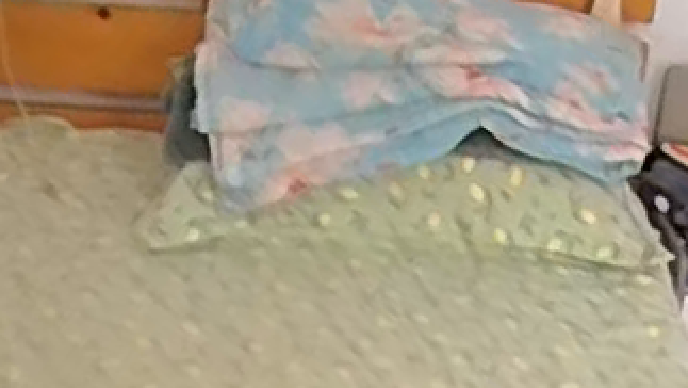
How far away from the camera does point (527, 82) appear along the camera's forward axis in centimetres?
173.5

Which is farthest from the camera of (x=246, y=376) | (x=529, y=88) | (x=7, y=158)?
(x=7, y=158)

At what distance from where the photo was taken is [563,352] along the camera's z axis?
1597 mm

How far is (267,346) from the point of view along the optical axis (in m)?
1.566

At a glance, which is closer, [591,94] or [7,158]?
[591,94]

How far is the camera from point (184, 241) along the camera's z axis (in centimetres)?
176.0

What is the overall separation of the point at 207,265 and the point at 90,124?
1.588 feet

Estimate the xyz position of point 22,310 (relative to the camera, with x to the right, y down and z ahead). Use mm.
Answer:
(-407, 148, 1617)

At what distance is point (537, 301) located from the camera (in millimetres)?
1715

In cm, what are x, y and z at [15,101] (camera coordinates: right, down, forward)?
(-53.8, -15.2, 210.5)

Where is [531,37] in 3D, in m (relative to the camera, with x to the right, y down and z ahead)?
(0.277, -0.232, 1.848)

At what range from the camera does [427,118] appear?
5.672 feet

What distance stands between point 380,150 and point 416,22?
0.234m

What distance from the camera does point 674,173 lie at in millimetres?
2119

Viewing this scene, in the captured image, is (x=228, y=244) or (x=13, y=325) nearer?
(x=13, y=325)

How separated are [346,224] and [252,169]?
0.195 m

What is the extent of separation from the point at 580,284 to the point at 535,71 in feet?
1.010

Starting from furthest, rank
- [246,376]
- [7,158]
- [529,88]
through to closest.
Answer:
1. [7,158]
2. [529,88]
3. [246,376]

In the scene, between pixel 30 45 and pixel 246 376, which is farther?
pixel 30 45

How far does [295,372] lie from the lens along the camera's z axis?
1.518 m

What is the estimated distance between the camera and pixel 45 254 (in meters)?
1.773

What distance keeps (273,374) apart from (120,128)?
74.8 cm

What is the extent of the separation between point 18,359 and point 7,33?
767mm
